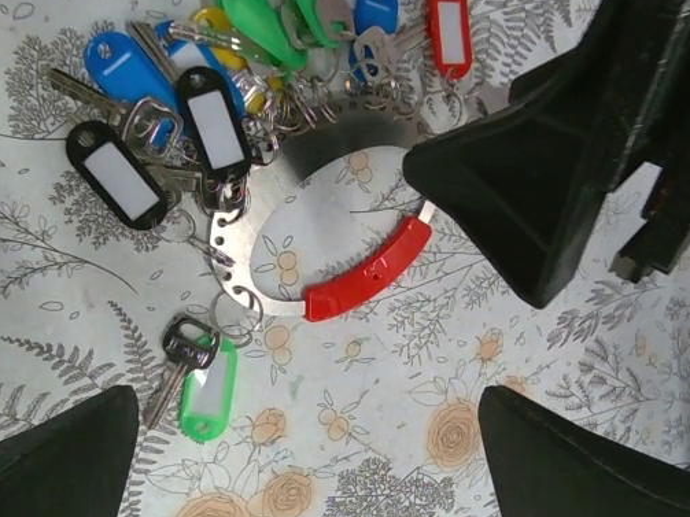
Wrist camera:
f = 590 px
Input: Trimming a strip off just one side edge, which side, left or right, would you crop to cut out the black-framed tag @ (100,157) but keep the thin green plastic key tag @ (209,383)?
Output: Left.
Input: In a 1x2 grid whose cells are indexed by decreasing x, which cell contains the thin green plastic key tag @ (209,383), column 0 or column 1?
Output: Column 1.
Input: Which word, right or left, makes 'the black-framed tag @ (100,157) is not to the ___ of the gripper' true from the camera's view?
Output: Right.
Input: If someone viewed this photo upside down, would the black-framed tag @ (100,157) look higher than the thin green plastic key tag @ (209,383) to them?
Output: No.
